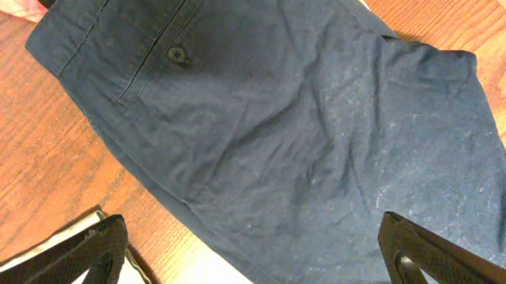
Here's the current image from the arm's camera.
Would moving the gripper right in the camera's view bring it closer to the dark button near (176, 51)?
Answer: no
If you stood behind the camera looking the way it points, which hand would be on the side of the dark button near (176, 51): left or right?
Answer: left
